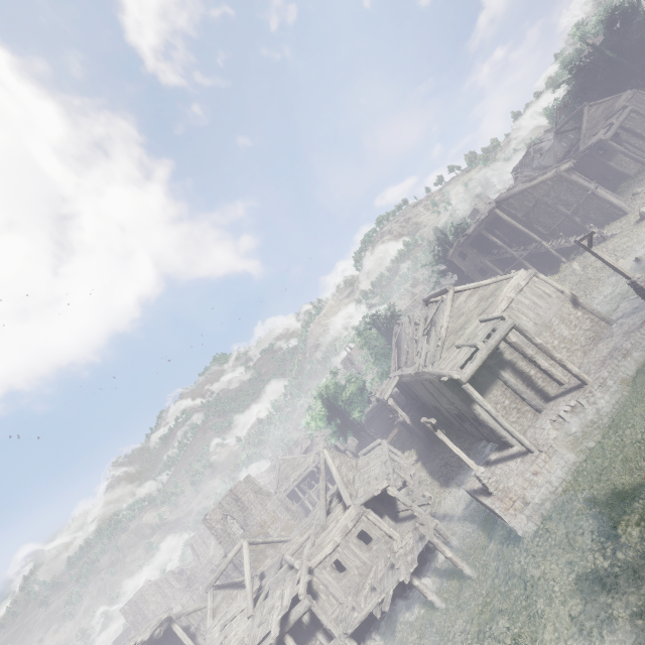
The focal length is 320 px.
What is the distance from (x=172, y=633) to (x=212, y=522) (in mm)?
10063

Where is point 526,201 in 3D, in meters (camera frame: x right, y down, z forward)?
(20.25, -12.05, 32.00)

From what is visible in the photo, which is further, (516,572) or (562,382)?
(562,382)

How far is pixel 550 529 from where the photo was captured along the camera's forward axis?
13.8m

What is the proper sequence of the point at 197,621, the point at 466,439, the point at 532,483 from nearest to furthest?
the point at 532,483
the point at 466,439
the point at 197,621

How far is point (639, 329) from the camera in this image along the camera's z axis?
1666cm

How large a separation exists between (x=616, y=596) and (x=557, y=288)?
15.8 metres

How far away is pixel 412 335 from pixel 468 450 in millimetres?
9629

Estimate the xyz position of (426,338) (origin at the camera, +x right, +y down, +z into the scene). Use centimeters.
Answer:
(714, 107, 2208)

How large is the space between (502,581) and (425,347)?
12210mm

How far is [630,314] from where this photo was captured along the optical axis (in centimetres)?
1869

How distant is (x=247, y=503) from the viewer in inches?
1374

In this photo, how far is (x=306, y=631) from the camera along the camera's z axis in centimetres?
1892

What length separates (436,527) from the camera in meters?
18.3

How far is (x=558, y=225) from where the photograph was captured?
102 feet

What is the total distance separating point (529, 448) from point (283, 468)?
40415 mm

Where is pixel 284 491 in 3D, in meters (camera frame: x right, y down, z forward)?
(-5.76, 25.71, 49.12)

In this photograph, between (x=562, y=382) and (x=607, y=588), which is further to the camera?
(x=562, y=382)

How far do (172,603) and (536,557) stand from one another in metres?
62.5

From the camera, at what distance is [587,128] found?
34.6 metres

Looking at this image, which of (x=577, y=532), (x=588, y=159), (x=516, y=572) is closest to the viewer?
(x=577, y=532)

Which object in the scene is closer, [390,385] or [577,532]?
[577,532]

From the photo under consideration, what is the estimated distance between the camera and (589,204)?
29109 mm
